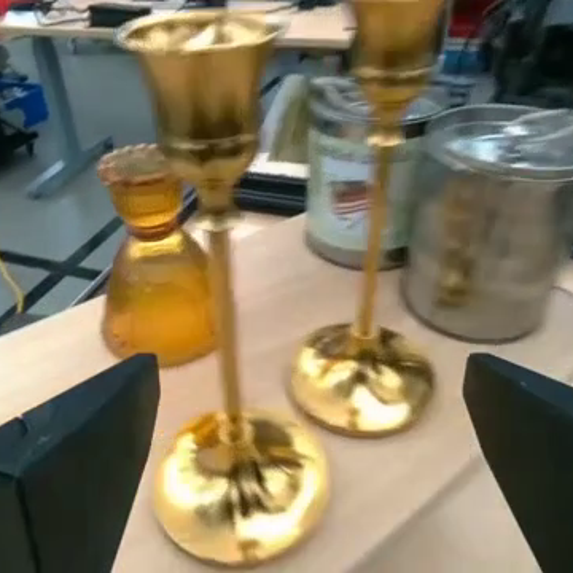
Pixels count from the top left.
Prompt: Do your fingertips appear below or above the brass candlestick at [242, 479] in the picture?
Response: Above.

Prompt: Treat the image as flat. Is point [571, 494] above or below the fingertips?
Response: Below.

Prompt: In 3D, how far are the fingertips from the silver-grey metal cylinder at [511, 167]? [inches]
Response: 5.9 inches.

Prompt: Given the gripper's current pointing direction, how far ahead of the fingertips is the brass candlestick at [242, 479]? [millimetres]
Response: 53 millimetres.

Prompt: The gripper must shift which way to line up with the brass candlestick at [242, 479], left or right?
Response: Left.

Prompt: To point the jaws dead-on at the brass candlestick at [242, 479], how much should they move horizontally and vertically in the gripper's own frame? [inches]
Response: Left: 0.8 inches and down: 2.8 inches.

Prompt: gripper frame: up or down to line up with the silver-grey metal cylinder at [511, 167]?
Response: Up.

